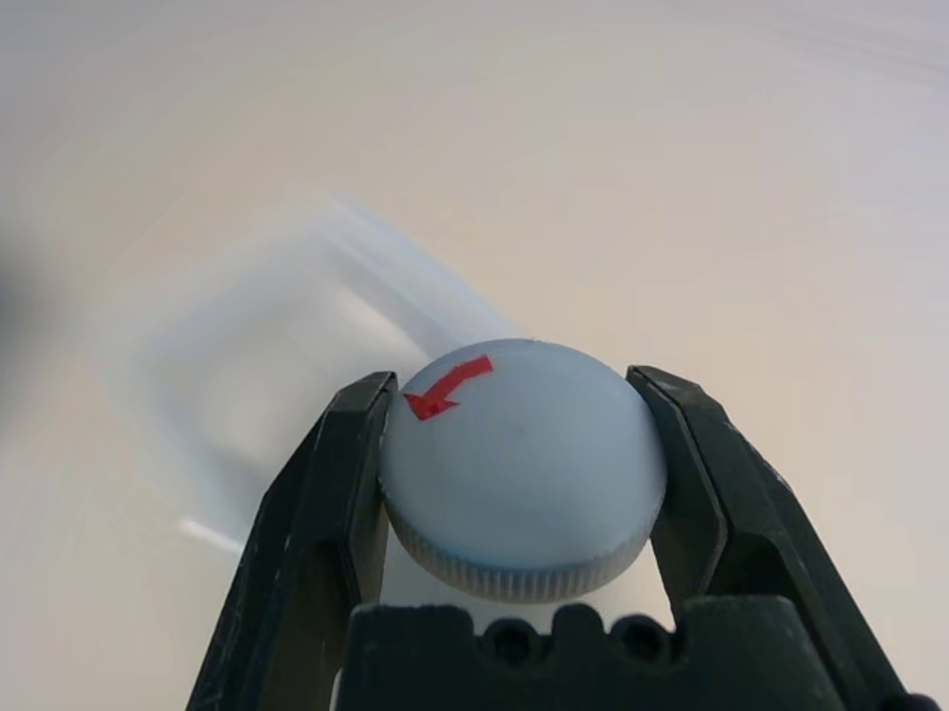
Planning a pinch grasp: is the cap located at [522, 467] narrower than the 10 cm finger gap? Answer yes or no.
Yes

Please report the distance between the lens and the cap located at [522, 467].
I'd say 0.096 m.

